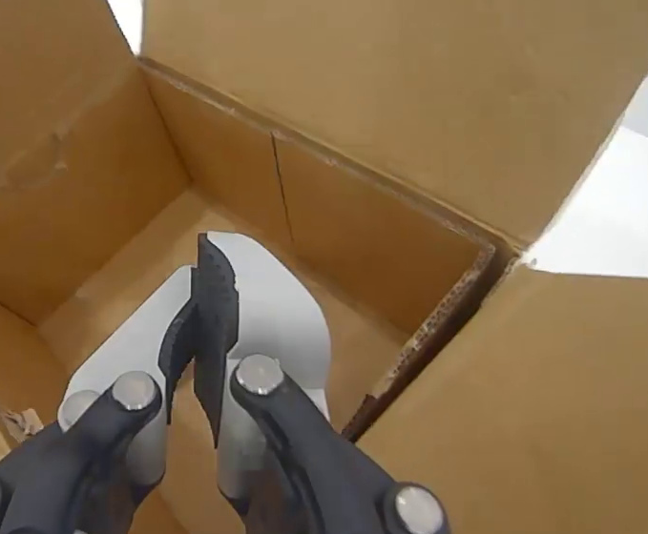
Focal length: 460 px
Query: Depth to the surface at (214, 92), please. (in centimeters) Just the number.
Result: 30.0
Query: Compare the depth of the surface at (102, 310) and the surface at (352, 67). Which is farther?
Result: surface at (102, 310)
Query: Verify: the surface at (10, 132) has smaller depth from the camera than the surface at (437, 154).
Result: no
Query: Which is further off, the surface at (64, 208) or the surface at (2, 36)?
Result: surface at (64, 208)
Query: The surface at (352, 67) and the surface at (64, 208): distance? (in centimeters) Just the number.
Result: 25.4
